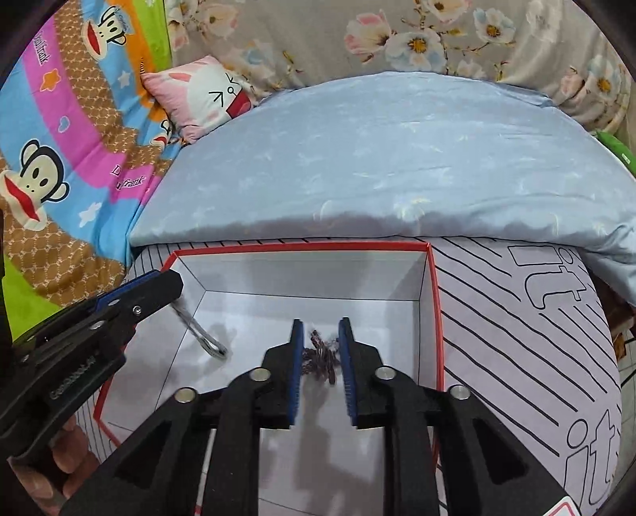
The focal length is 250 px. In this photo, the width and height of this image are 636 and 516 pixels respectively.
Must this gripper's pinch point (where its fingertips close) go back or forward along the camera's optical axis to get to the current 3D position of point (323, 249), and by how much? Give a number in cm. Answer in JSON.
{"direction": "forward", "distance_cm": 4.2}

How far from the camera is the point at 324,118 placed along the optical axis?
0.470 m

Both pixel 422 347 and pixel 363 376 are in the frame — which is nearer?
pixel 363 376

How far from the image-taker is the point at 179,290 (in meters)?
0.130

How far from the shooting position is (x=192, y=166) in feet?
1.532

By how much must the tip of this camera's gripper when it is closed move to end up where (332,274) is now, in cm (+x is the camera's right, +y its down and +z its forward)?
(0.9, -3.1, 6.0)

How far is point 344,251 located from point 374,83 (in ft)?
2.583

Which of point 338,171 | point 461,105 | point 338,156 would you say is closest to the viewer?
point 338,171

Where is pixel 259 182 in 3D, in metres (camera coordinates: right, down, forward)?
(-0.083, -0.118, 0.322)

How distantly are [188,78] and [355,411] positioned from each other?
95.8 centimetres

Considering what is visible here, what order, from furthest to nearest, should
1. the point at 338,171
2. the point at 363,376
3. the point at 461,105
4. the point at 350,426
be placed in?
the point at 461,105
the point at 338,171
the point at 350,426
the point at 363,376

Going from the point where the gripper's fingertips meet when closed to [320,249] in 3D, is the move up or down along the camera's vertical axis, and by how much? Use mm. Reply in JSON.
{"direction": "up", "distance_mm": 49}

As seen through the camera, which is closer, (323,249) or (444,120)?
(323,249)

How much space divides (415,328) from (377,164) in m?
0.209

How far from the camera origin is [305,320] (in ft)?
0.678

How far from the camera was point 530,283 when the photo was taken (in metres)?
0.166

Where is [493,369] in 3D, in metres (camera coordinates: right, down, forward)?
(0.128, 0.075, 0.135)

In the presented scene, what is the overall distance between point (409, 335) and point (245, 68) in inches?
42.42

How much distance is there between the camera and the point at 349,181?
10.69 inches

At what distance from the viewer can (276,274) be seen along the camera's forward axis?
204 millimetres

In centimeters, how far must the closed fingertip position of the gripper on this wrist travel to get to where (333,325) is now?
7.0

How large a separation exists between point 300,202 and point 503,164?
0.928 feet

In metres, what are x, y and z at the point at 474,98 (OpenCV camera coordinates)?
(0.451, -0.493, 0.483)

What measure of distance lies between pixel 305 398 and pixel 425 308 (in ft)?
0.349

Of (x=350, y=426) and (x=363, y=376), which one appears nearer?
(x=363, y=376)

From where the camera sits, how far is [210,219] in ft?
0.954

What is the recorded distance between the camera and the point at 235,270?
21.3cm
